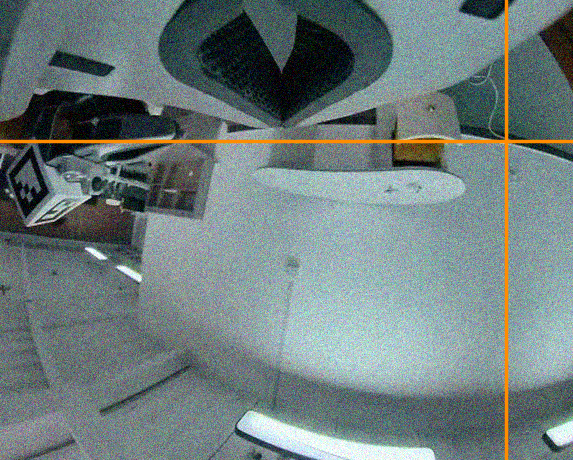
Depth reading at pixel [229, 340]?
1.61 m or so.
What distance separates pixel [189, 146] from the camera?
Around 1.56 m.
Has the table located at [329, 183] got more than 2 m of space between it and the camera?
no
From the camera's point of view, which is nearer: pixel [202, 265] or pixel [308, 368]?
Pixel [308, 368] is closer.
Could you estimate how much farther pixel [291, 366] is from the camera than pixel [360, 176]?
About 0.50 m.
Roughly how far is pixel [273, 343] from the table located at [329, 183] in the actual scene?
Estimated: 1.33 m.
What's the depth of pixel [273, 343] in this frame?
1.48 m, roughly.
